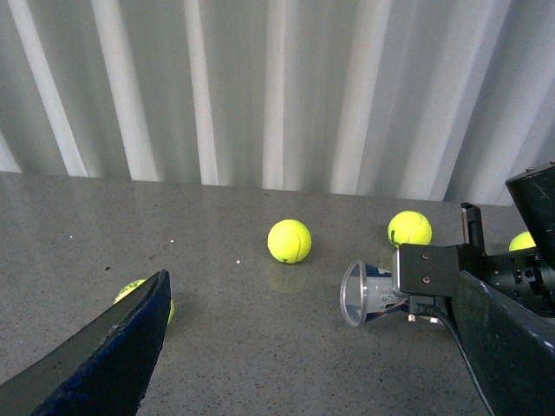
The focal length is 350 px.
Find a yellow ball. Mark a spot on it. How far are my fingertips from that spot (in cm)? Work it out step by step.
Where the fingertips would meet: at (307, 286), depth ≈ 10.2 cm
Yellow ball: at (290, 240), depth ≈ 51.6 cm
Ahead = object depth - fingertip depth = 51.6 - 10.2 = 41.4 cm
Right of the fingertips ≈ 1.1 cm
Down from the fingertips ≈ 1.9 cm
Distance = sqrt(ahead^2 + right^2 + down^2) = sqrt(41.4^2 + 1.1^2 + 1.9^2) = 41.5 cm
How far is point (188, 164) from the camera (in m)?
0.766
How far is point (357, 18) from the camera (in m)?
0.578
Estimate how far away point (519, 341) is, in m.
0.075
